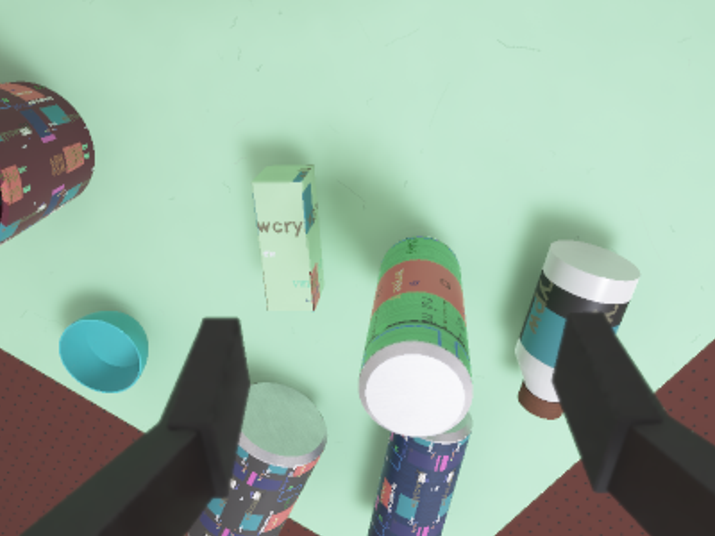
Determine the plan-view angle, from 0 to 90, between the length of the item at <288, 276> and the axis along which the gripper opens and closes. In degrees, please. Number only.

87

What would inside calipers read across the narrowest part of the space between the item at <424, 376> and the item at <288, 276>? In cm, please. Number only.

4.0

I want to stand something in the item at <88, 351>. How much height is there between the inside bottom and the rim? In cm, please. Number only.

2.3

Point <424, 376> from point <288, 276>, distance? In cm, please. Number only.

12.9

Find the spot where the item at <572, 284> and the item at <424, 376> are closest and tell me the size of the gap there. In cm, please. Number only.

4.4

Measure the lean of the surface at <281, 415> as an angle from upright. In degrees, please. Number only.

0

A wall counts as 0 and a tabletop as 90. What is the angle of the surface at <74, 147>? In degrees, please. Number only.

3

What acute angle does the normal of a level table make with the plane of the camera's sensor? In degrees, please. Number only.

64

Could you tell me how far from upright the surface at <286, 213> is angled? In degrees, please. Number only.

90

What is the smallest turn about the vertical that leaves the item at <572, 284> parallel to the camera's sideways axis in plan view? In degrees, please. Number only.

79

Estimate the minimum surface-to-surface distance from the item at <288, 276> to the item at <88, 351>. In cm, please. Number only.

10.8

